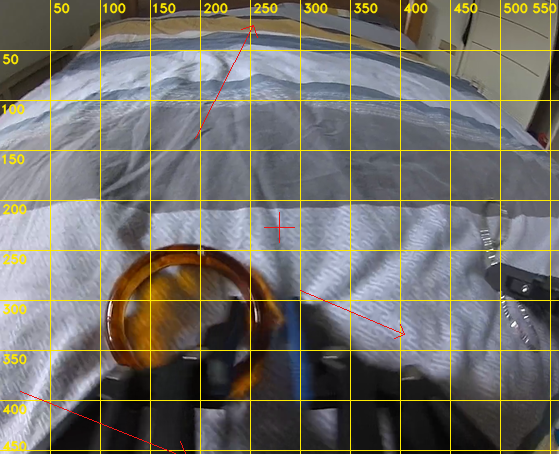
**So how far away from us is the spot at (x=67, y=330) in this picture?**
3.1 inches.

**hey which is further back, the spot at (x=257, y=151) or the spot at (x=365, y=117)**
The spot at (x=365, y=117).

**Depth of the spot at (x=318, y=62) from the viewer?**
17.3 inches.

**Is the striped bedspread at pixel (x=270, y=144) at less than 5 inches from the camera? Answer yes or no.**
No.

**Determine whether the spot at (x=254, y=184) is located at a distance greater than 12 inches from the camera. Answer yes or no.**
No.

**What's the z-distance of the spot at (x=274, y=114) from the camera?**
9.0 inches.

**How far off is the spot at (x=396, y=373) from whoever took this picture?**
2.6 inches.

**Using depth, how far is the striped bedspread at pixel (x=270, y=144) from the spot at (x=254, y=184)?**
2.0 inches.

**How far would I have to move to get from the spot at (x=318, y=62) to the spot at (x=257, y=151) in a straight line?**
15.4 inches.

